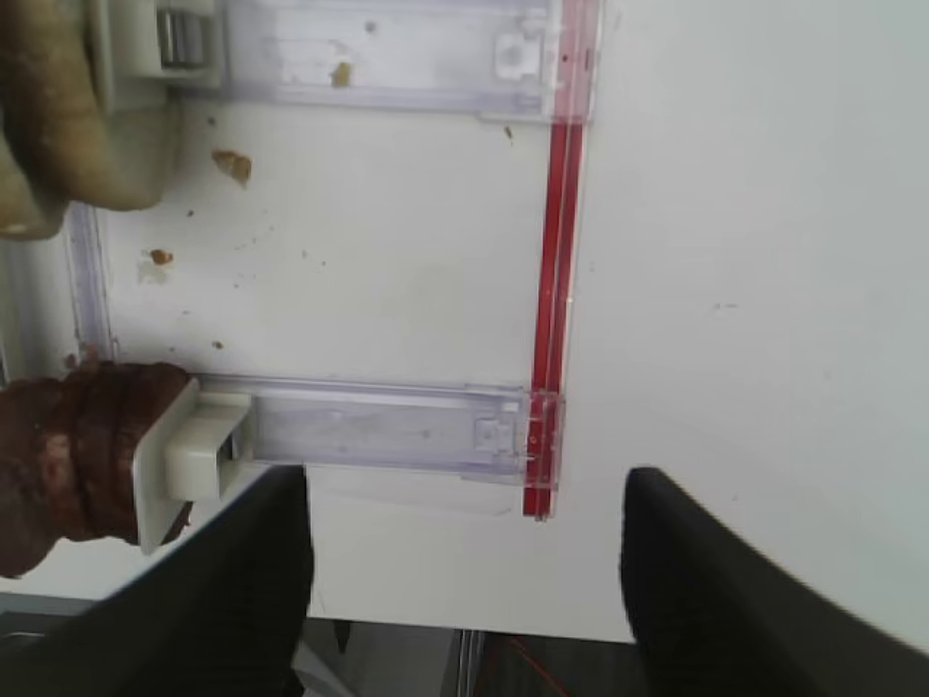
Q1. How far is the patties located at (73, 459) from where the fingertips are (m)? Answer in a sentence.
A1. Measured at the fingertips, my distance to the patties located at (73, 459) is 0.150 m.

